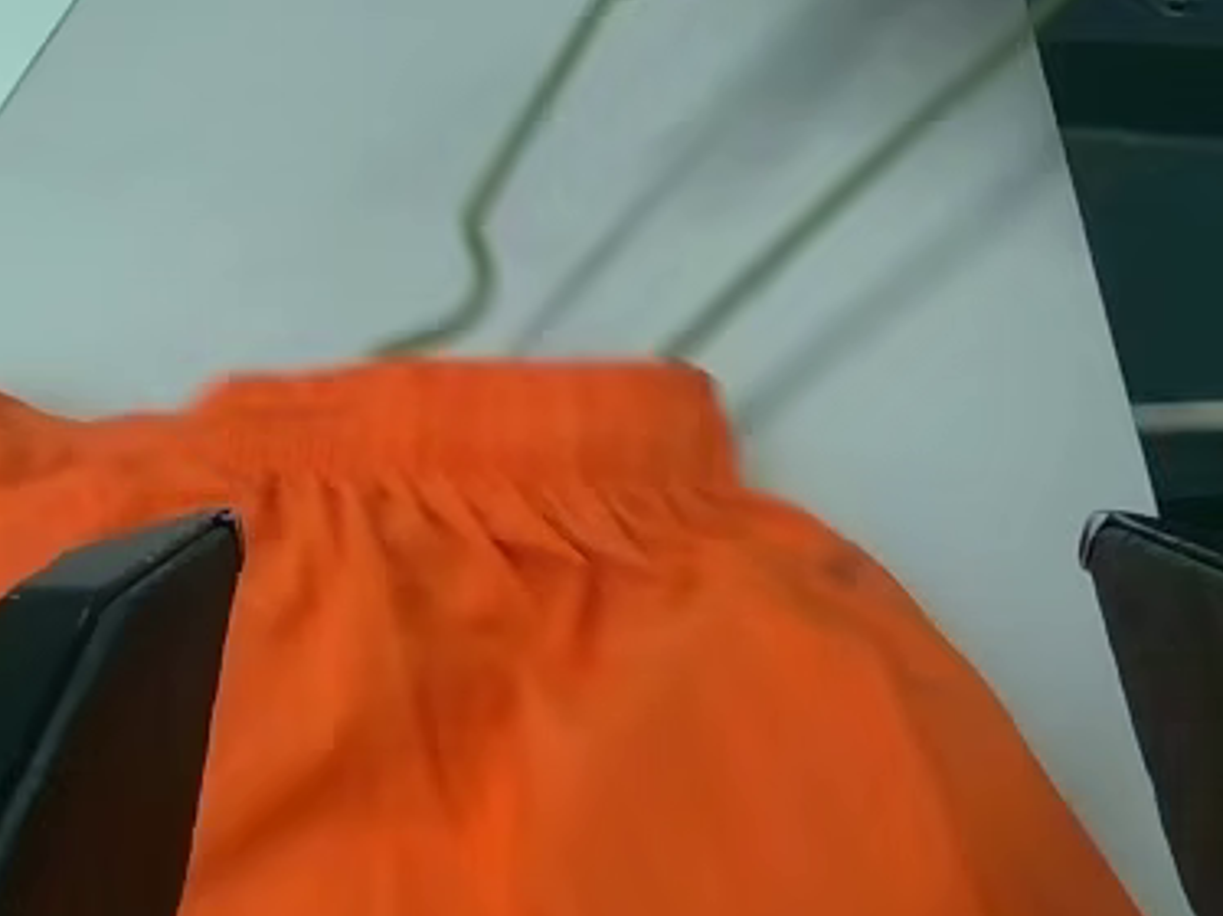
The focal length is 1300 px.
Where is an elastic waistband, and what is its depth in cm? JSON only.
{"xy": [436, 420], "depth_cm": 30.3}
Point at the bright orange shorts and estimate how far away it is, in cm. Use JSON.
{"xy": [632, 871], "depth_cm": 22.4}
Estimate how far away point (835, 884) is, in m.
0.212
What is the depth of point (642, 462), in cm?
28.4
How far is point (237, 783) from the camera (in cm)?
24.8
